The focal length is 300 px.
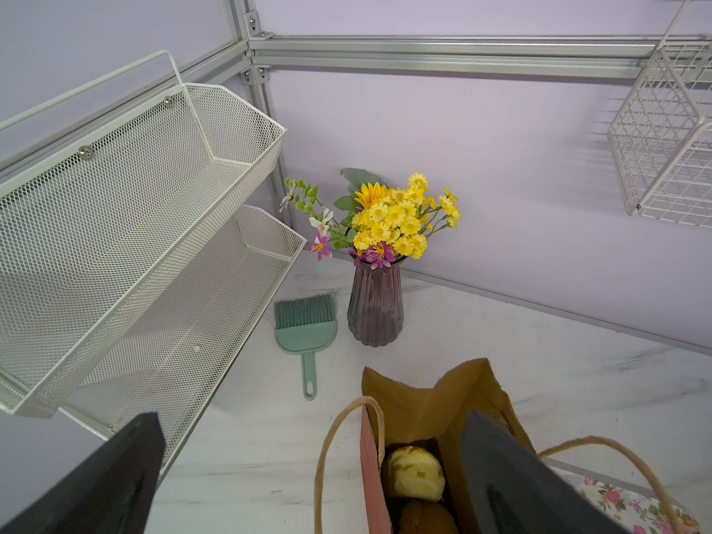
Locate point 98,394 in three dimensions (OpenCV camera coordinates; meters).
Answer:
(-0.311, 0.144, 0.330)

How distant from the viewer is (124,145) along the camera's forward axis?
29.9 centimetres

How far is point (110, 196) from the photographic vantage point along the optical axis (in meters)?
0.295

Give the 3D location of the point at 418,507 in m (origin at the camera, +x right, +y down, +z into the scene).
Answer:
(0.070, 0.264, 0.366)

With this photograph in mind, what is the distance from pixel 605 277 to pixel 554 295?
0.080 m

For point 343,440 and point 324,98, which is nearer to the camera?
point 343,440

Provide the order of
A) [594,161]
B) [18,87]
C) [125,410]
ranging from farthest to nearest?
1. [594,161]
2. [125,410]
3. [18,87]

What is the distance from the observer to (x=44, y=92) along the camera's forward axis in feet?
0.808

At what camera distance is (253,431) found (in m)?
0.467

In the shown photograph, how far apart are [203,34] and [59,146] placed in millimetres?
254

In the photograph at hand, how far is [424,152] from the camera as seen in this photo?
50.4 centimetres

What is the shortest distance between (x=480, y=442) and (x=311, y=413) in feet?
1.458

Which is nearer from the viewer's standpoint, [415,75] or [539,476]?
[539,476]

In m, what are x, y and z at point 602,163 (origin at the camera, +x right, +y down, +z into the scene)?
(0.320, -0.128, 0.432)

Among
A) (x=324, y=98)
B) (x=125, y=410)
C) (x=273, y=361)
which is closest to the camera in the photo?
(x=125, y=410)

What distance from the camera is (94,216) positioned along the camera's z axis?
28.3cm

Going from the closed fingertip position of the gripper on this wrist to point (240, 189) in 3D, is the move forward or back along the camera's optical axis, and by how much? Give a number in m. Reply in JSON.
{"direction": "forward", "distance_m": 0.210}

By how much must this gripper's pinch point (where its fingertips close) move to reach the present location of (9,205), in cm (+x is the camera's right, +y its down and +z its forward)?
(-28.0, -9.8, 12.3)

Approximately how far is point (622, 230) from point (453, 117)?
0.962ft

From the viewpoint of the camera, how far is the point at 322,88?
0.485 metres

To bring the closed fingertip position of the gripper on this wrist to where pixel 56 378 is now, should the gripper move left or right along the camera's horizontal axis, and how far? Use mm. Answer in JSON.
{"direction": "left", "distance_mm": 176}

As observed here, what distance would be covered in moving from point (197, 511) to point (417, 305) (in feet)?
1.559

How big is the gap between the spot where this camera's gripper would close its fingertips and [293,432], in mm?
429

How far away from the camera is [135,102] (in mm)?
307

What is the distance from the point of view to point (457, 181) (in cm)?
51.8

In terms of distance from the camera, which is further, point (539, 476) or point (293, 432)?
point (293, 432)

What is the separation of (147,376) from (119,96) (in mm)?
333
